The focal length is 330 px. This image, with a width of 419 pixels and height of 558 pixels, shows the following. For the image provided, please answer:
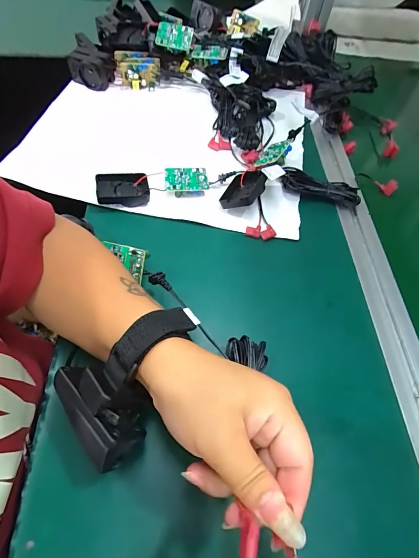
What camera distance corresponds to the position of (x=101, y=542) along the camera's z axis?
22.6 cm

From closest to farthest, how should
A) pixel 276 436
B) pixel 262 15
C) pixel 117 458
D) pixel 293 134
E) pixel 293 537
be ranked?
pixel 293 537, pixel 276 436, pixel 117 458, pixel 293 134, pixel 262 15

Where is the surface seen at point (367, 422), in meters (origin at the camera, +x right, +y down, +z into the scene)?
(0.133, 0.120, 0.279)

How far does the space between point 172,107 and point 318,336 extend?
0.448m

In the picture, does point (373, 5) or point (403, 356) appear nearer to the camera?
point (403, 356)

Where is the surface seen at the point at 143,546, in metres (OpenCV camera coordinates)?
(-0.044, 0.181, 0.225)

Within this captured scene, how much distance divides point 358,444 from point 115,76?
58.8cm

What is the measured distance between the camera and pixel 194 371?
0.612 ft

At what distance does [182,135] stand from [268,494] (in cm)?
56.9

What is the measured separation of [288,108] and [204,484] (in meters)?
0.490

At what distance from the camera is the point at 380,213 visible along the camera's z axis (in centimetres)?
97.3

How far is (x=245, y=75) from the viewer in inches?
19.66

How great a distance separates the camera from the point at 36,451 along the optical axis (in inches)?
9.78

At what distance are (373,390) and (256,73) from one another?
46.1cm

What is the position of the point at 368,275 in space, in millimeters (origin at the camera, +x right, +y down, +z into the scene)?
(170, -4, 357)

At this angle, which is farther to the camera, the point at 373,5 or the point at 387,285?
the point at 373,5

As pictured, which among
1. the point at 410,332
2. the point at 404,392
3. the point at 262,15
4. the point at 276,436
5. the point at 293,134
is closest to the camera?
the point at 276,436

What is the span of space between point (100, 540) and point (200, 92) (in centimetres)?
57.0

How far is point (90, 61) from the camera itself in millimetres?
489

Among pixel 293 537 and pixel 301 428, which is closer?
pixel 293 537

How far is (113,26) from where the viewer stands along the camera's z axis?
0.560m

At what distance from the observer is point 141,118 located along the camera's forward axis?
58.6cm

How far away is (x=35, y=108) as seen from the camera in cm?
93.7
